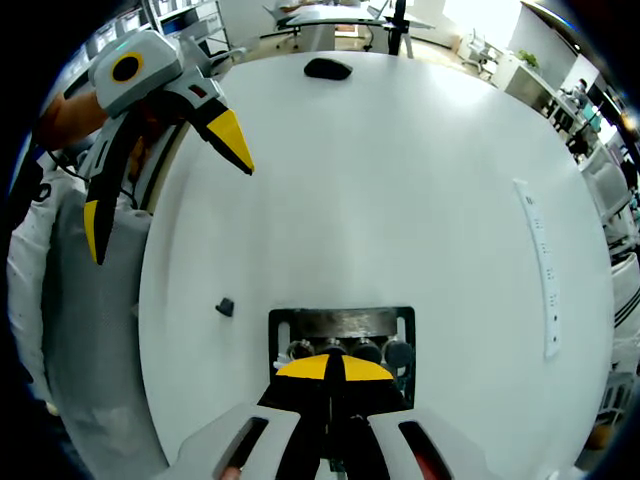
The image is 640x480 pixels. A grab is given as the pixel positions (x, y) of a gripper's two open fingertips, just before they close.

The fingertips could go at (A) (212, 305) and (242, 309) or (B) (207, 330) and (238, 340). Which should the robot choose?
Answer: A

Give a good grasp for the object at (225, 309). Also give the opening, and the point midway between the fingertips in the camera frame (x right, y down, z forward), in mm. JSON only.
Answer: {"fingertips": [[225, 326], [228, 289]], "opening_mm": 39, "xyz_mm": [-104, 52, 193]}

